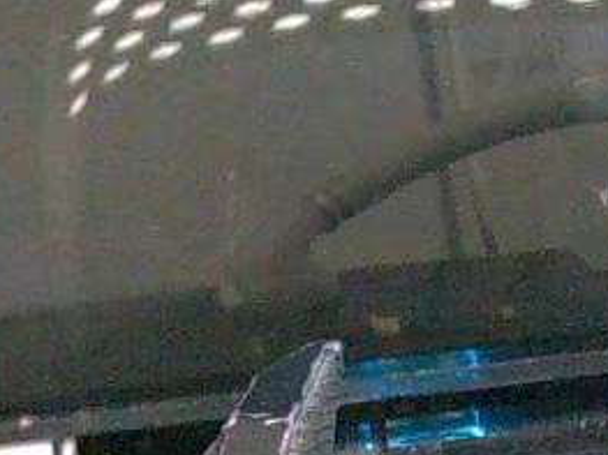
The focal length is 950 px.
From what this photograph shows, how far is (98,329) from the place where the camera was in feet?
1.010

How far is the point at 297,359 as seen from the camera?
9.9cm

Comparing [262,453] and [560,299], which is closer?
[262,453]

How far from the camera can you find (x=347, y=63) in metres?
0.288

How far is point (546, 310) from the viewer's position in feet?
1.074

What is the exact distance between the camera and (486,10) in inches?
11.32

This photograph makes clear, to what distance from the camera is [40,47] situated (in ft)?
0.918

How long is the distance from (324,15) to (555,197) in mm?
99

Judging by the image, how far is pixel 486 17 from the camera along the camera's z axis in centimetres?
28.8

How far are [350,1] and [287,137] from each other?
45mm

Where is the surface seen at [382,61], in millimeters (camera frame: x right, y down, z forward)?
(24, -51, 289)

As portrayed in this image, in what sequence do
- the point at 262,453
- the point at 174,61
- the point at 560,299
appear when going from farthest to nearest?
the point at 560,299 > the point at 174,61 > the point at 262,453

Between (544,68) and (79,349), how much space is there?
0.571ft

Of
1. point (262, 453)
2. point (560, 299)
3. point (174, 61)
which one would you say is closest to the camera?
point (262, 453)

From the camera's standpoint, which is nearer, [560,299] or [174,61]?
[174,61]

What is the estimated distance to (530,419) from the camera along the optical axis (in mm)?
322

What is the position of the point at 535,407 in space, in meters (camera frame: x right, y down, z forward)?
(0.081, 0.063, 0.322)

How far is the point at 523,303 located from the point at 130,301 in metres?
0.133

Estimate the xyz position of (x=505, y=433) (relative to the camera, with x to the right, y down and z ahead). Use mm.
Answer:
(70, 72, 322)

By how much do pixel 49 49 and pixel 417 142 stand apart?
0.113 m

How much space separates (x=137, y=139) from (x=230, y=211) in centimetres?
3.6

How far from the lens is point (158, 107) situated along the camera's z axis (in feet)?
0.938
